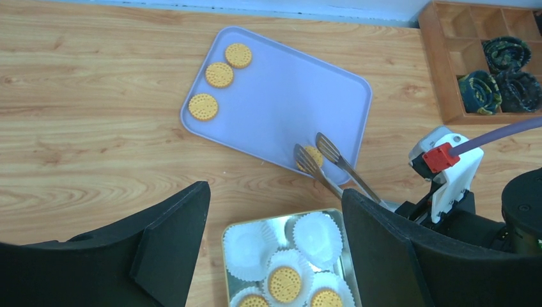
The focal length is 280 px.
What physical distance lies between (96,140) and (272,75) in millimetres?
308

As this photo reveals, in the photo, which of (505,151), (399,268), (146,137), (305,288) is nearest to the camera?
(399,268)

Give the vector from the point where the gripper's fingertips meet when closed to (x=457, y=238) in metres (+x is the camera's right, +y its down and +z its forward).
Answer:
(0.167, 0.057, 0.101)

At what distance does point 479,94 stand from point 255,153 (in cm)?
43.9

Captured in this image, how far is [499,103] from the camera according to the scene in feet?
1.70

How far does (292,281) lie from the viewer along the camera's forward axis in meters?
0.41

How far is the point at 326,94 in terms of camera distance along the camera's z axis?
20.35 inches

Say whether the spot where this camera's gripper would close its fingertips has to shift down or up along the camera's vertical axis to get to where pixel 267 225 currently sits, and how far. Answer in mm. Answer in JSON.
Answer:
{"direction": "down", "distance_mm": 86}

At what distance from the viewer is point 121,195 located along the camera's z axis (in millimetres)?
410

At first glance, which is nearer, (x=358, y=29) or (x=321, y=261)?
(x=321, y=261)

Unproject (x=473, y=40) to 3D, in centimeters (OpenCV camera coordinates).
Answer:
(41.6, -24.3, 57.2)

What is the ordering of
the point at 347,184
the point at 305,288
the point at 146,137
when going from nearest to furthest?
the point at 305,288 < the point at 146,137 < the point at 347,184

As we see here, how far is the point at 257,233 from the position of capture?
1.384ft

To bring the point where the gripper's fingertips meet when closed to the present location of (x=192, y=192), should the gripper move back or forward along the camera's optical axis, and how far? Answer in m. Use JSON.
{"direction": "back", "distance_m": 0.026}

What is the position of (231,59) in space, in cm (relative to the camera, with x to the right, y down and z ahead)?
(-7.9, -17.3, 49.0)

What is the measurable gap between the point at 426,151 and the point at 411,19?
1.704 feet

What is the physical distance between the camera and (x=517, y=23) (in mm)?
617

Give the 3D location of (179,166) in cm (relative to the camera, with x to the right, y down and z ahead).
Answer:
(-15.2, 1.6, 43.6)

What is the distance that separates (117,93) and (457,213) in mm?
496

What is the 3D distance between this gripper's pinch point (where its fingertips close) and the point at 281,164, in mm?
317

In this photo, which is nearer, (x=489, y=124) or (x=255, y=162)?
(x=255, y=162)

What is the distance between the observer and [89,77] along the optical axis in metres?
0.44

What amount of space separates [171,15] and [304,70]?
0.867 ft

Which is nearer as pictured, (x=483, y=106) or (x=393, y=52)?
(x=483, y=106)

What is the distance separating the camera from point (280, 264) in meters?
0.41

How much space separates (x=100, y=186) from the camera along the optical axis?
0.41 meters

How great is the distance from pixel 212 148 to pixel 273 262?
20.3 cm
